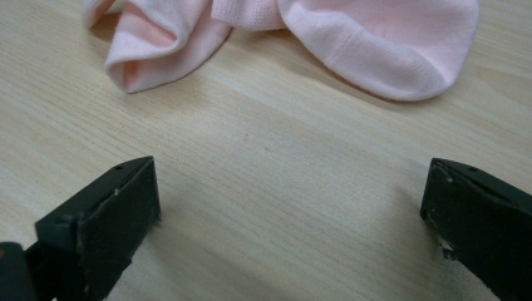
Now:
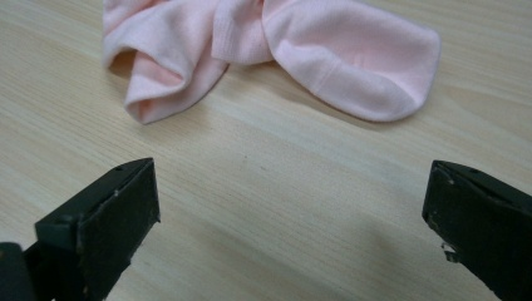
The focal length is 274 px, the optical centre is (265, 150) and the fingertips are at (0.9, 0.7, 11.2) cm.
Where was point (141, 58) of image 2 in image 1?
[127, 13]
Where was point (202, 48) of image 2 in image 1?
[201, 9]
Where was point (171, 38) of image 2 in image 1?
out of view
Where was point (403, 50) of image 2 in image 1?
[433, 20]
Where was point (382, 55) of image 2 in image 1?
[408, 26]
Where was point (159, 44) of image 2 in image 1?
out of view
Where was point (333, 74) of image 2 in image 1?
[352, 43]
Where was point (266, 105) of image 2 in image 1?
[272, 79]
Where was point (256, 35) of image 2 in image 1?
out of view
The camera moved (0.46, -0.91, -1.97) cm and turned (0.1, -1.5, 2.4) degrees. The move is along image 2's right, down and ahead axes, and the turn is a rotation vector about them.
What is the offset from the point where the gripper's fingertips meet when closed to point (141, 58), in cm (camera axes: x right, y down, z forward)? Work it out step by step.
Same point in image 1: (127, 13)
Lens distortion: small
With the camera's turn undone = (127, 13) rotated by (-0.1, 1.5, -2.4) degrees = (130, 21)
Shift in y = 21 - 58 = -37 px
Pixels from centre = 21 - 150 = -129 px
Depth = (focal length * move down - pixels from centre * move ahead) / shift = (274 * (-0.91) - (-129) * (-1.97)) / (-37) = (-249.34 - 254.13) / (-37) = -503.47 / (-37) = 13.6 cm
Right of the camera = (x - centre x) * depth / focal length = (141 - 265) * 13.6 / 274 = -6.2 cm
Down from the camera = (y - centre y) * depth / focal length = (58 - 150) * 13.6 / 274 = -4.6 cm
Offset = (right, down, depth) - fingertips = (-6.2, -4.6, 13.6) - (0.9, 0.7, 11.2) = (-7.1, -5.3, 2.4) cm
Would closing now pinch that exact spot? no
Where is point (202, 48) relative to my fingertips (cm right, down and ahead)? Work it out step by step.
Same point in image 1: (201, 9)
Lens distortion: small
With the camera's turn undone = (201, 9) rotated by (-0.1, 1.5, -2.4) degrees = (203, 13)
Shift in y = 13 - 48 = -35 px
Pixels from centre = 13 - 150 = -137 px
Depth = (focal length * move down - pixels from centre * move ahead) / shift = (274 * (-0.91) - (-137) * (-1.97)) / (-35) = (-249.34 - 269.89) / (-35) = -519.23 / (-35) = 14.8 cm
Right of the camera = (x - centre x) * depth / focal length = (202 - 265) * 14.8 / 274 = -3.4 cm
Down from the camera = (y - centre y) * depth / focal length = (48 - 150) * 14.8 / 274 = -5.5 cm
Offset = (right, down, depth) - fingertips = (-3.4, -5.5, 14.8) - (0.9, 0.7, 11.2) = (-4.3, -6.2, 3.6) cm
Would closing now pinch that exact spot? no
